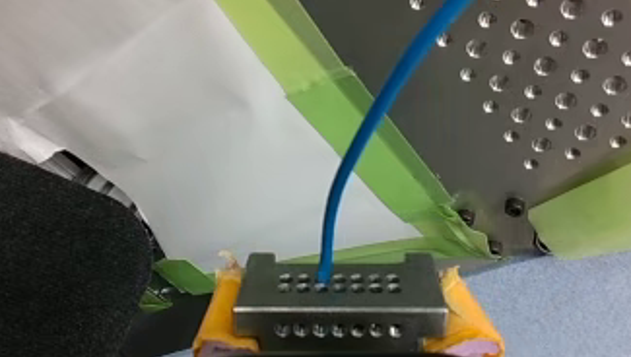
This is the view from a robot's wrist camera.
i need the depth for the spot at pixel (404, 37) The spot at pixel (404, 37) sits about 255 mm away.
Which one is farther, camera-wise: the spot at pixel (125, 72) or the spot at pixel (354, 96)? Probably the spot at pixel (125, 72).
The spot at pixel (556, 247) or the spot at pixel (288, 226): which one is nearer the camera? It looks like the spot at pixel (556, 247) is nearer.
Estimate depth: the spot at pixel (517, 150). That's 282 mm.
Estimate how far from the lens the spot at pixel (521, 218) is. I'd estimate 315 mm.
